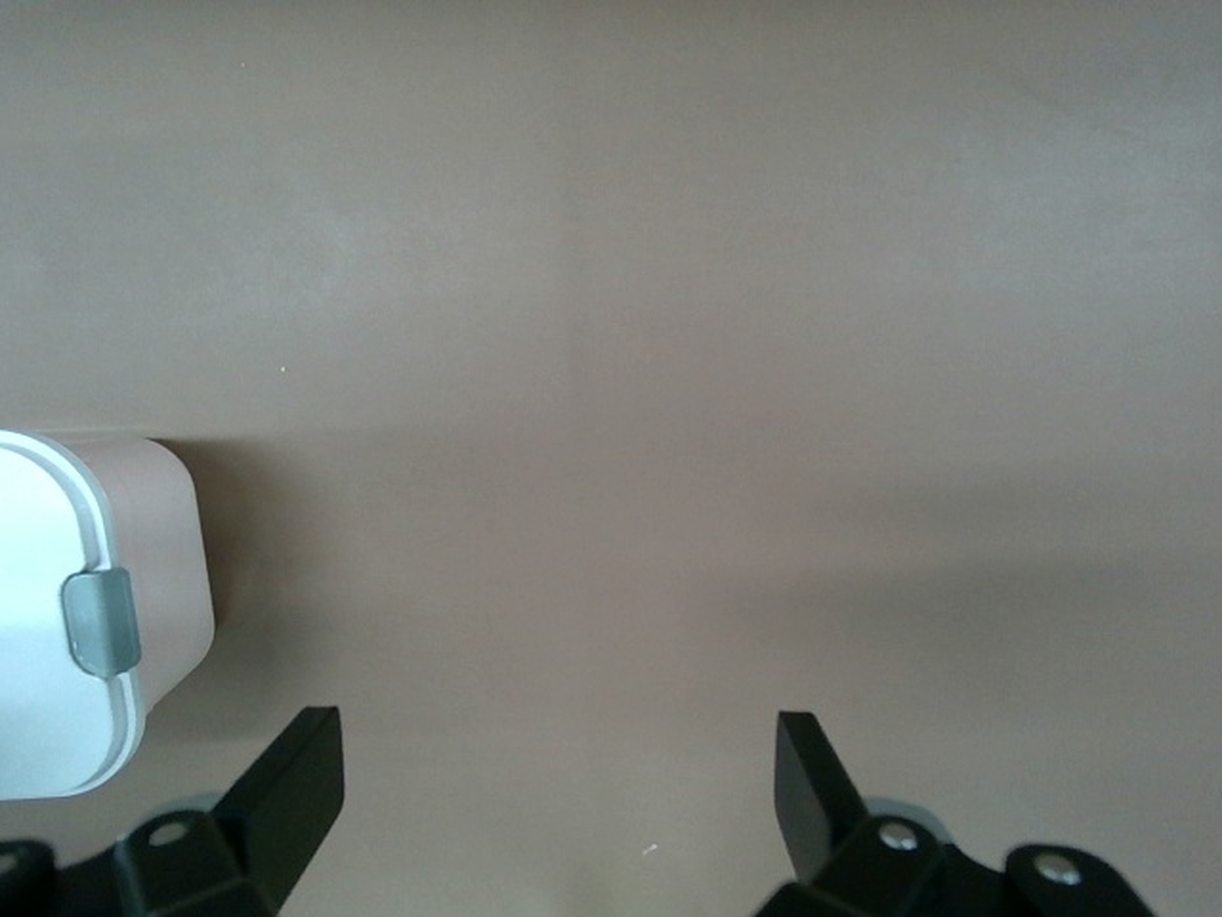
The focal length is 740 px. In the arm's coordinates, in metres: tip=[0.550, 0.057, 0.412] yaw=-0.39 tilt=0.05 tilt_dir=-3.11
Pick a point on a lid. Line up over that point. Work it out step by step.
Lid: pixel (69, 639)
Where the gripper would land: (621, 466)
Error right in the picture ≈ -0.326 m
Error up in the picture ≈ -0.081 m
Picture right, in the arm's axes = (cos(yaw), sin(yaw)) = (cos(-0.39), sin(-0.39)) = (0.925, -0.380)
Picture up, in the arm's axes = (-sin(yaw), cos(yaw)) = (0.380, 0.925)
Move = error right × picture right + error up × picture up = -0.326 × (0.925, -0.380) + (-0.081) × (0.380, 0.925) = (-0.332, 0.049) m
New position = tip + move = (0.550, 0.057) + (-0.332, 0.049) = (0.218, 0.106) m
Length of the move = √((-0.332)² + 0.049²) = 0.336 m
Lined up before the move (within 0.02 m)? 0.336 ≥ 0.02, so no
